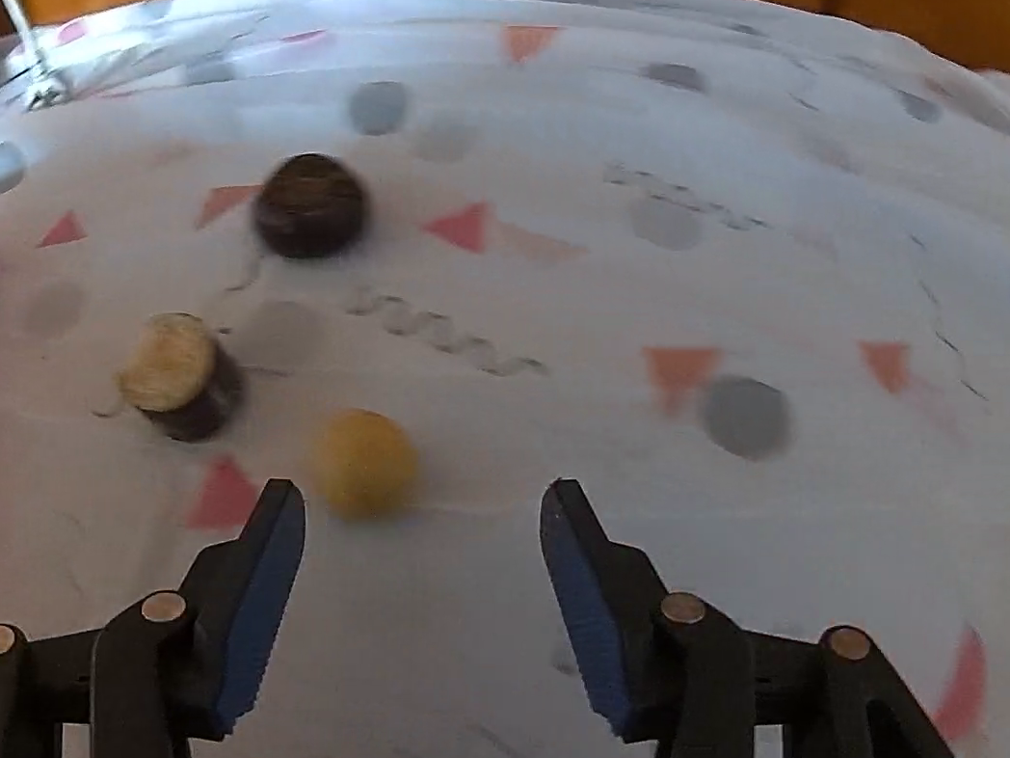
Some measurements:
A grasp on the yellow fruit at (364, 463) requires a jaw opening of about 2.7 cm.
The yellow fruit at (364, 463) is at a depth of 14.1 cm.
